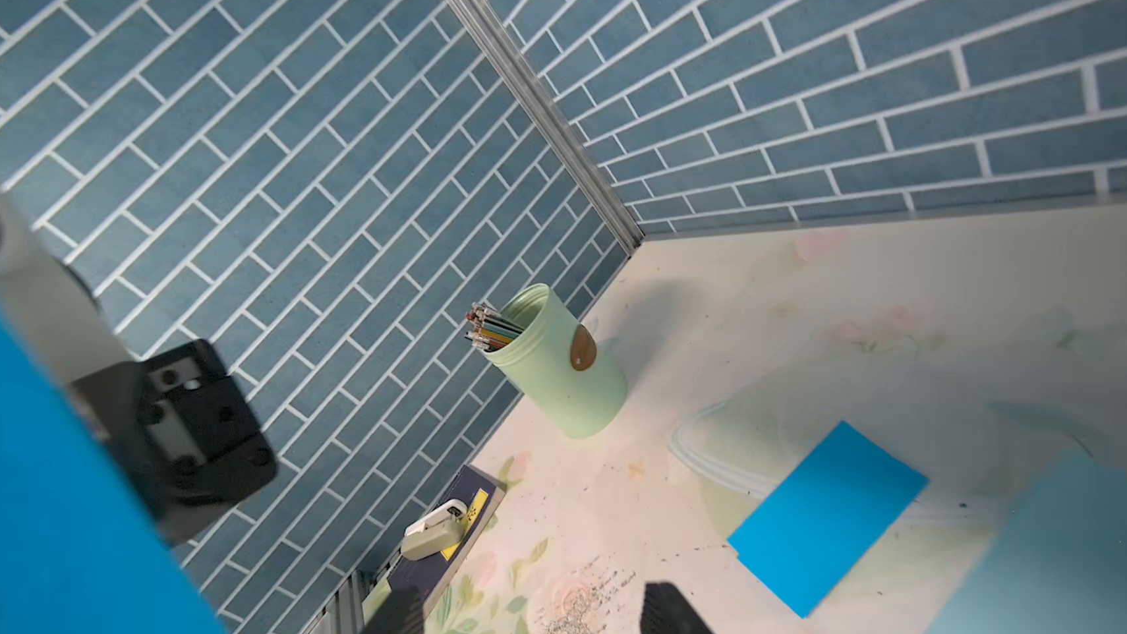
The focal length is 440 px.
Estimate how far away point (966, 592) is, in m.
0.247
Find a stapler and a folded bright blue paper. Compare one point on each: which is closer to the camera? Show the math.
Stapler: at (435, 528), depth ~ 57.6 cm
Folded bright blue paper: at (828, 518), depth ~ 30.6 cm
Compare the depths: 30.6 < 57.6
Closer to the camera: folded bright blue paper
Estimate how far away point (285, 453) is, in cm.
65.5
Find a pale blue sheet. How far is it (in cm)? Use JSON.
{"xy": [1044, 590], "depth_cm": 22.9}
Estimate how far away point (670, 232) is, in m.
0.777
